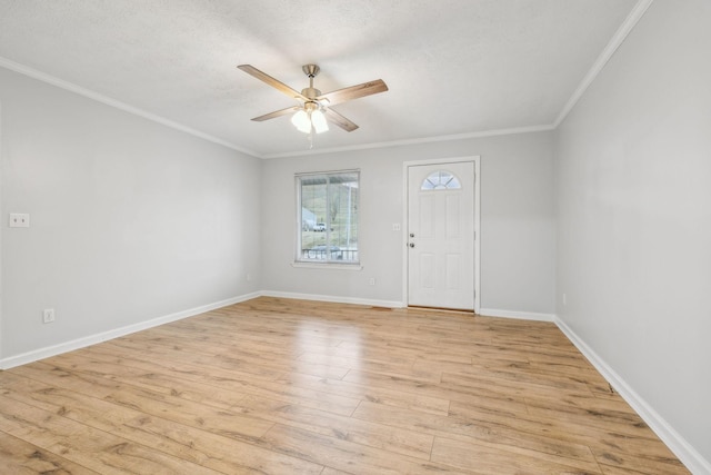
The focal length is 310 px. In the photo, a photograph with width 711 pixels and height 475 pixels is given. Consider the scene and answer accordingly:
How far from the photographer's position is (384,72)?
2.69m

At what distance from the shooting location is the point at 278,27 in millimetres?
2086

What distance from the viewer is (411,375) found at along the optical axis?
8.03ft

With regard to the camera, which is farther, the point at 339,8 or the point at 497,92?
the point at 497,92

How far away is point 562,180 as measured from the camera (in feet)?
11.8

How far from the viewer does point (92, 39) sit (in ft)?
7.40

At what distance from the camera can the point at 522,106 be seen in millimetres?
3383

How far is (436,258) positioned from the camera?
4.51 m

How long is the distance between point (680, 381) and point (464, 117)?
307 cm

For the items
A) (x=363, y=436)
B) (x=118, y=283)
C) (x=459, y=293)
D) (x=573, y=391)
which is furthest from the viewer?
(x=459, y=293)

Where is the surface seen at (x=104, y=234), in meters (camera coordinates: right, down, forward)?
(-2.63, -0.04, 3.24)

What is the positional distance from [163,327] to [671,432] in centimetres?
446

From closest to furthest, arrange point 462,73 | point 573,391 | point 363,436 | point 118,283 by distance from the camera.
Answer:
1. point 363,436
2. point 573,391
3. point 462,73
4. point 118,283

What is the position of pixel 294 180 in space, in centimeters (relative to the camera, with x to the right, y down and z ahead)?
(-105, -98, 535)

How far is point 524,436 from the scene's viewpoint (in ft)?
5.57

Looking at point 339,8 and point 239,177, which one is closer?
point 339,8

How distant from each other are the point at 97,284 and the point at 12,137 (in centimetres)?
146

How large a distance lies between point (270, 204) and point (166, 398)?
12.5 feet

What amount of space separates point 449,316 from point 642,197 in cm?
272

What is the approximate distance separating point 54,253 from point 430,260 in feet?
13.9

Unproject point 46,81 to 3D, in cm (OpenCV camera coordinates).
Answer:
(-279, -140, 277)

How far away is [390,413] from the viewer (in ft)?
6.31

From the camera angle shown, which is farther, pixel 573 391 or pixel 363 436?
pixel 573 391
